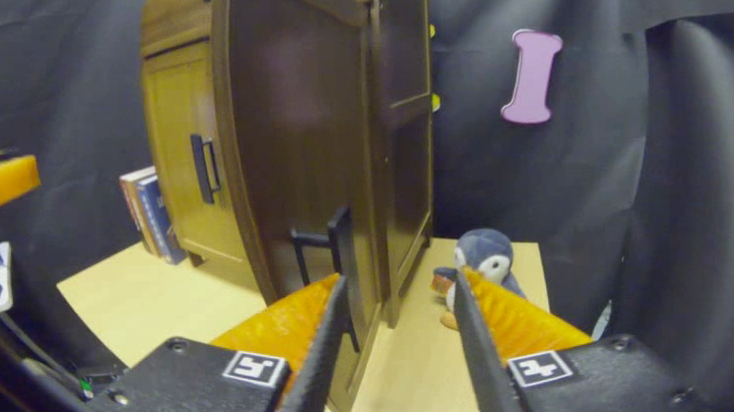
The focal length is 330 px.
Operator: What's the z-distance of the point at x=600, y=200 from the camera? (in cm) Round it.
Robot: approx. 26 cm
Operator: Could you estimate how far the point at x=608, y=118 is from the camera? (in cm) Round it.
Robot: approx. 23 cm
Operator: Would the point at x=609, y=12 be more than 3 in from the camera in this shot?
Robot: yes
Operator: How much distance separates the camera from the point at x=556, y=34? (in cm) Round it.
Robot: approx. 21 cm
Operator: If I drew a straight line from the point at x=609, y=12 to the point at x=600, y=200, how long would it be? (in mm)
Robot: approx. 218 mm
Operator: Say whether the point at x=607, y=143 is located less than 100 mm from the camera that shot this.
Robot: no
